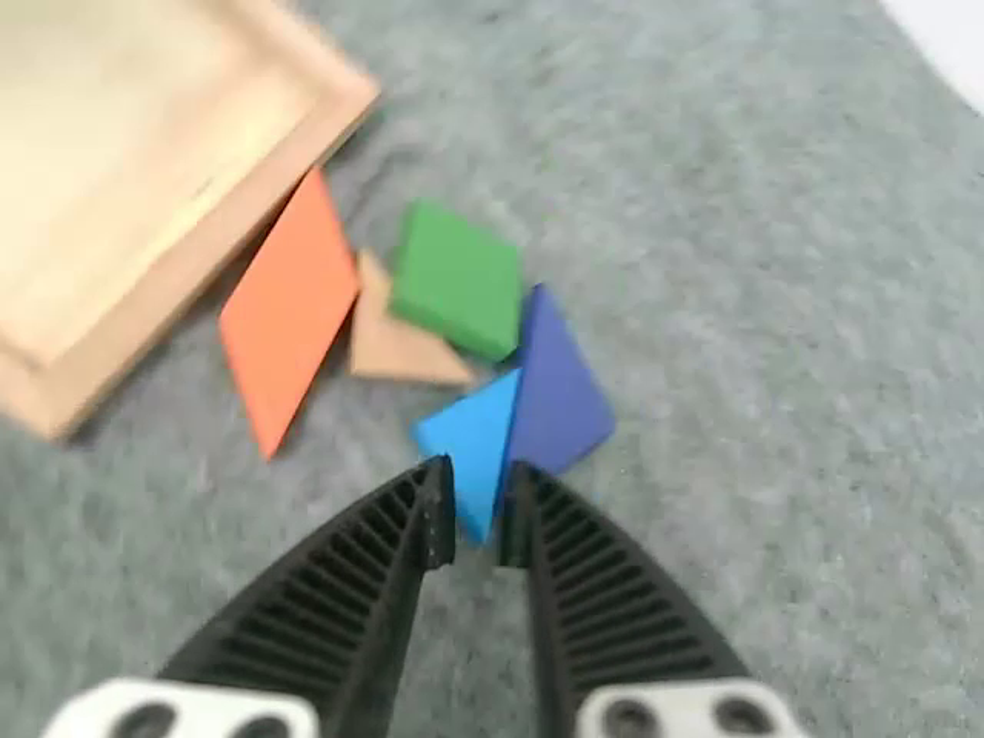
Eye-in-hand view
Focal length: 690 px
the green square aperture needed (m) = 0.038
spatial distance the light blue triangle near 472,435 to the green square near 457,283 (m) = 0.040
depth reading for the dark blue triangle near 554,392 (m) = 0.192
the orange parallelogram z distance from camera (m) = 0.165
